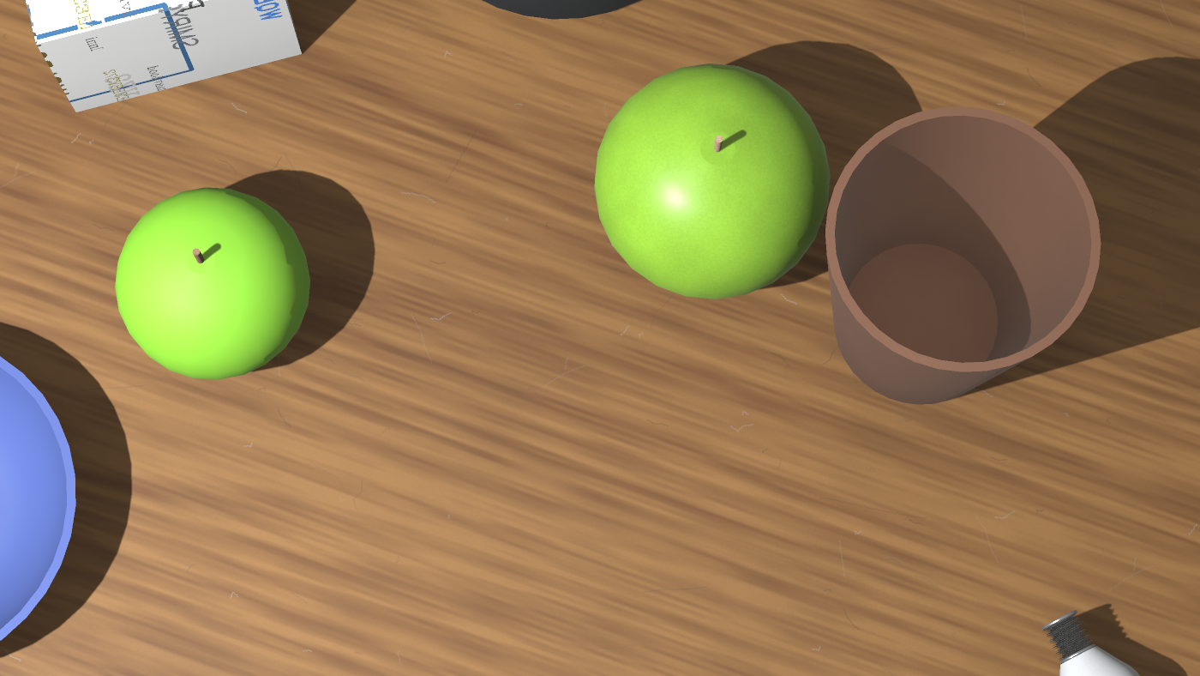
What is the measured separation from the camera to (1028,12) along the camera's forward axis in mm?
949

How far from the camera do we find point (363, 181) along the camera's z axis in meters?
0.931

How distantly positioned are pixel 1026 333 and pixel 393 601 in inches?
9.31

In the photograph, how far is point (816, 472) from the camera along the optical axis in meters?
0.907

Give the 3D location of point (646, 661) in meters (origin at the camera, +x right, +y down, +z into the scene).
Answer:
(0.016, 0.112, 0.891)

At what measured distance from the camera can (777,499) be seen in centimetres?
90.5

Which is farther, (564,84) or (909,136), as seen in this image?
(564,84)

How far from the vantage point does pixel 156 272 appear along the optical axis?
86.2 cm

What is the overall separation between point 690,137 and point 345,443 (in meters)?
0.167

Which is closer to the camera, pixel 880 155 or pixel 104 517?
pixel 880 155

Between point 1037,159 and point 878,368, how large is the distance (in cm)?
8.8

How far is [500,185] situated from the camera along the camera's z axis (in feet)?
3.055

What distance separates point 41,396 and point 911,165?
30.5cm

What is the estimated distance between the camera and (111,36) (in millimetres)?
878

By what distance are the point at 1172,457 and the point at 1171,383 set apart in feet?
0.088

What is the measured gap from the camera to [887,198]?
34.45 inches

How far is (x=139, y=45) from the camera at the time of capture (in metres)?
0.892

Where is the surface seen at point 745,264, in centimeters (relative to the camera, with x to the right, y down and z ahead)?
(4.9, -2.5, 86.7)

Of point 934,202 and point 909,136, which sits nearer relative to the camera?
point 909,136

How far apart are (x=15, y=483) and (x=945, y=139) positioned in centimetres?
34.2

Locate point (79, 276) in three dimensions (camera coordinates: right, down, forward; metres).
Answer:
(-0.187, -0.022, 0.922)
